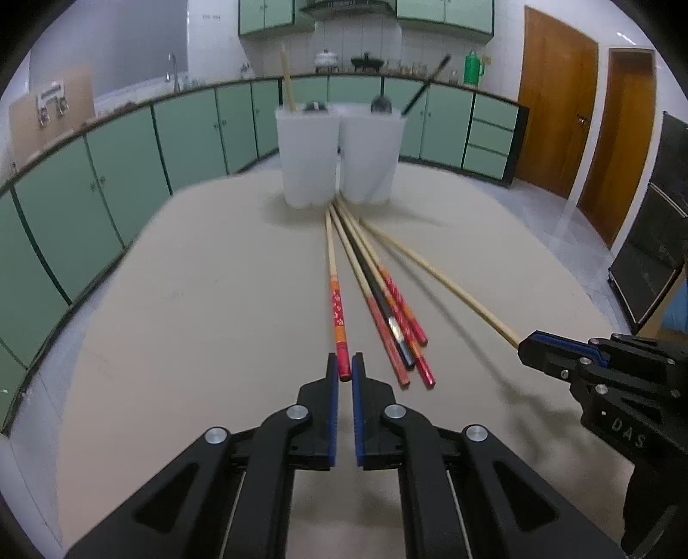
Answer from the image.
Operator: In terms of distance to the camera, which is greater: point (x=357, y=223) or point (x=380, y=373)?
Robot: As for point (x=357, y=223) and point (x=380, y=373), the farther away is point (x=357, y=223).
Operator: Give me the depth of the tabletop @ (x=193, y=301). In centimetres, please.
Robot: Seen from the camera, the tabletop @ (x=193, y=301) lies at a depth of 20.8 cm.
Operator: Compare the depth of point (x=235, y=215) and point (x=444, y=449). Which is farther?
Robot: Between point (x=235, y=215) and point (x=444, y=449), the object deeper in the scene is point (x=235, y=215).
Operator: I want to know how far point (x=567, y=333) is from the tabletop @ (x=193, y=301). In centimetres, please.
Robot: The distance of point (x=567, y=333) from the tabletop @ (x=193, y=301) is about 35.5 cm.
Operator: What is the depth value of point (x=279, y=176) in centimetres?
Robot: Point (x=279, y=176) sits 39.9 cm from the camera.
